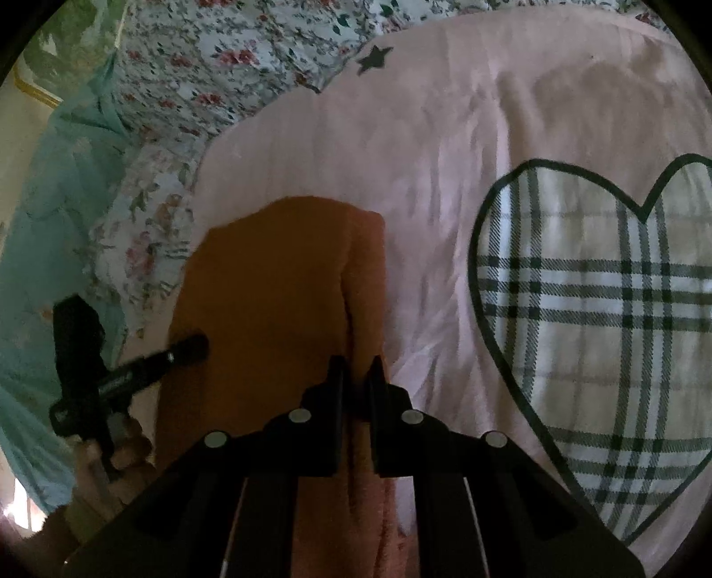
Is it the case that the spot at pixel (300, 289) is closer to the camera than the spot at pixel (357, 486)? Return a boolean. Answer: false
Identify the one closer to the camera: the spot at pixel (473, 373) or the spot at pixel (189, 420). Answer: spot at pixel (473, 373)
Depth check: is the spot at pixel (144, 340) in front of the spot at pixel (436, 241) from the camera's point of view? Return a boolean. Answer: false
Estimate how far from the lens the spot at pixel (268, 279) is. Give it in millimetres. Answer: 146
